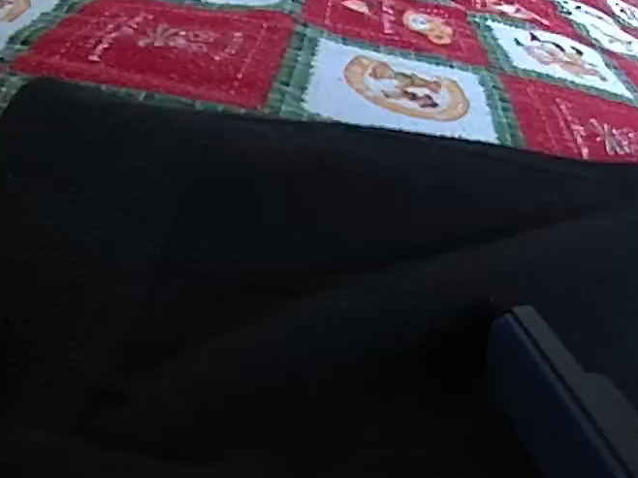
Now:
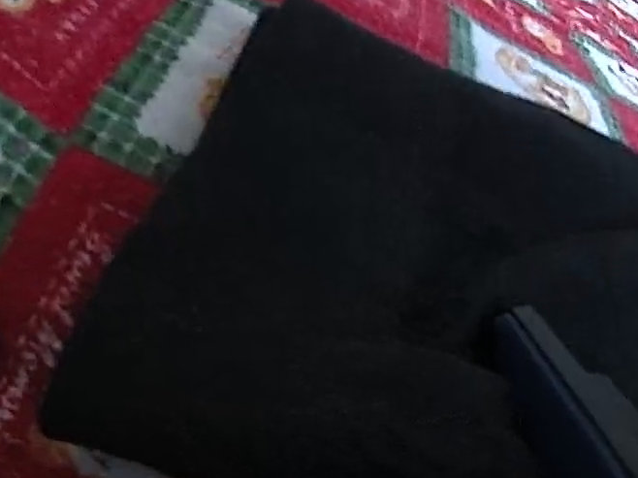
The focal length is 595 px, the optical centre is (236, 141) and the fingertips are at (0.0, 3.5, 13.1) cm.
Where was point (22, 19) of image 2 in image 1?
out of view
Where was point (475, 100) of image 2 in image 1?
[226, 146]
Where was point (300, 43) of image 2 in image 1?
[36, 136]
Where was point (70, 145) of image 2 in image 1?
out of view
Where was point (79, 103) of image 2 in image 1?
out of view
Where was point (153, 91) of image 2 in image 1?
out of view
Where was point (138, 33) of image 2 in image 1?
out of view
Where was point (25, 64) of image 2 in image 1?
out of view
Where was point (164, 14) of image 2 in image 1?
out of view
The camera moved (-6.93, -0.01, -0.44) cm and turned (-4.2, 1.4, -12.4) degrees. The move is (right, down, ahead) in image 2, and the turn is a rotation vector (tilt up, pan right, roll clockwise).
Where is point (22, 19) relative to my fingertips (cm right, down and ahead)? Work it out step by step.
Same point in image 1: out of view, so can't triangulate
Estimated depth ≈ 16.5 cm
Right of the camera ≈ -6.3 cm
Down from the camera ≈ -3.6 cm
From the fingertips = (right, down, depth) − fingertips = (-6.3, -3.6, 16.5) − (0.0, 3.5, 13.1) = (-6.3, -7.1, 3.4) cm
Between the fingers? no
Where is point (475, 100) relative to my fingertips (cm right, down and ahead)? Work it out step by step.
Same point in image 1: (226, 146)
Lens distortion: noticeable, but triangulation still works here
Without the rotation = (226, 146) rotated by (4.2, -1.4, 12.4) degrees = (215, 99)
Parallax in x = 215 − 475 = -260 px
Pixels from centre = 215 − 236 = -21 px
Depth = (focal length × move right − pixels from centre × move ahead) ÷ parallax = (595 × (-6.93) − (-21) × (-0.44)) ÷ (-260) = (-4123.35 − 9.24) ÷ (-260) = -4132.59 ÷ (-260) = 15.9 cm
Right of the camera ≈ 6.8 cm
Down from the camera ≈ -1.2 cm
From the fingertips = (right, down, depth) − fingertips = (6.8, -1.2, 15.9) − (0.0, 3.5, 13.1) = (6.8, -4.7, 2.8) cm
Between the fingers? no
